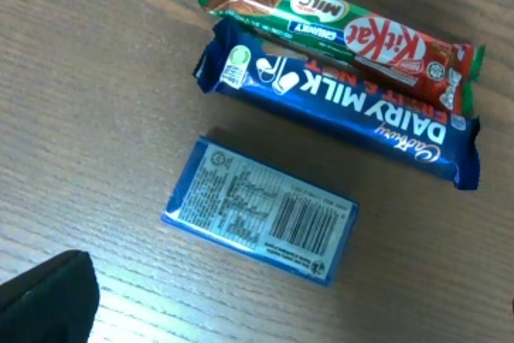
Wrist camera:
**How far ahead, along the approach direction, is the blue wrapper at pixel 290,85 from the gripper fingers?**
0.126 m

**How much do the fingers need to go left or right to get in line with the blue wrapper at pixel 290,85?**
left by 0.004 m

**Along the approach axis only, how far from the fingertips to the blue packet at pixel 240,204?**
0.086 m

**gripper axis vs the blue packet at pixel 240,204: inside 0.028 m? Reply YES or NO.**
NO

